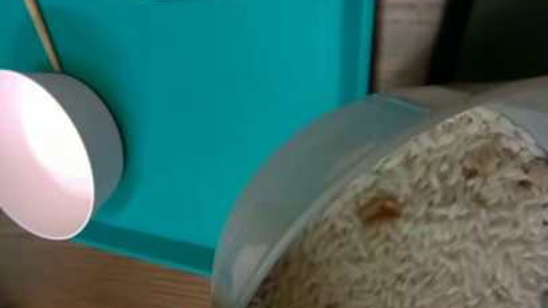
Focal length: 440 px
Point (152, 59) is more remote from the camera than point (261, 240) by 7.0 inches.
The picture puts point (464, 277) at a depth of 5.2 inches.
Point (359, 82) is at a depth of 8.6 inches.
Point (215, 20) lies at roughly 9.6 inches from the camera.
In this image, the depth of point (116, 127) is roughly 11.3 inches.
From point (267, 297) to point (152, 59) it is 7.6 inches.
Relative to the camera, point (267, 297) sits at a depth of 4.5 inches.
